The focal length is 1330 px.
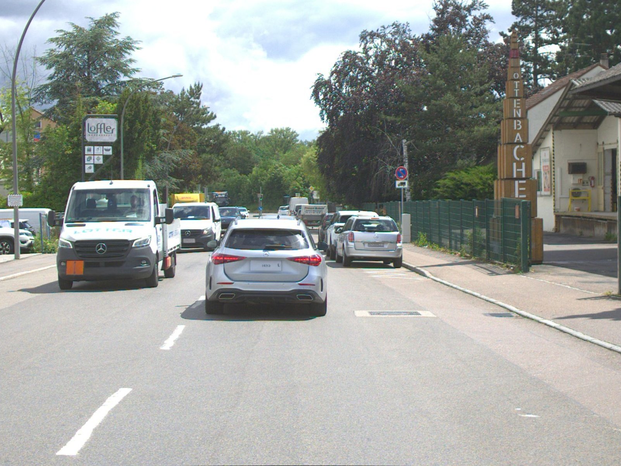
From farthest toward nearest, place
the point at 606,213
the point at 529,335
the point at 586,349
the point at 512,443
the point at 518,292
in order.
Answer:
1. the point at 606,213
2. the point at 518,292
3. the point at 529,335
4. the point at 586,349
5. the point at 512,443

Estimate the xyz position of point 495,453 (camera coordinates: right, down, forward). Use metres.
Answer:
(1.21, 1.43, 8.71)

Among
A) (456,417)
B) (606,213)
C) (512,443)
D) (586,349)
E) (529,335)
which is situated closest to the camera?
(512,443)

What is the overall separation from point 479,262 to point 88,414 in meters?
28.4

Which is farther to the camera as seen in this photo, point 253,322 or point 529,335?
point 253,322

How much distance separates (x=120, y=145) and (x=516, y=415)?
5734 centimetres

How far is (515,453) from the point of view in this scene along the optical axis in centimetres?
862

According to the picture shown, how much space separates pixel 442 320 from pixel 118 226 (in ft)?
32.6

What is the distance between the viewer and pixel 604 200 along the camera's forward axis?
62.5m

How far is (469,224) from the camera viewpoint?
142ft

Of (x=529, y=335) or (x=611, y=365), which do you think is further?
(x=529, y=335)

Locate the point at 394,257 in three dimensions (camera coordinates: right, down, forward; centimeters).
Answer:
(244, 72, 3868)

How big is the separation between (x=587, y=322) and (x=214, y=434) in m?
10.6

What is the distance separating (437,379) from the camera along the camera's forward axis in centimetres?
1269

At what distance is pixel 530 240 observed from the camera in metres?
32.8

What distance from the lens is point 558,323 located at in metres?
19.1

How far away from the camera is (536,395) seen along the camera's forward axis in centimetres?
1154

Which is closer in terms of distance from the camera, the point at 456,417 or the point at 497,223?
the point at 456,417

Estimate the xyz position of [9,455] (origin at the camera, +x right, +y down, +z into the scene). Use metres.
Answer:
(-1.91, 1.40, 8.41)

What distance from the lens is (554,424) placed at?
9901 mm

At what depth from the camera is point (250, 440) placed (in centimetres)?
904

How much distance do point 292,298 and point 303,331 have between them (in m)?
0.95

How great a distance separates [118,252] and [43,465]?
61.8ft
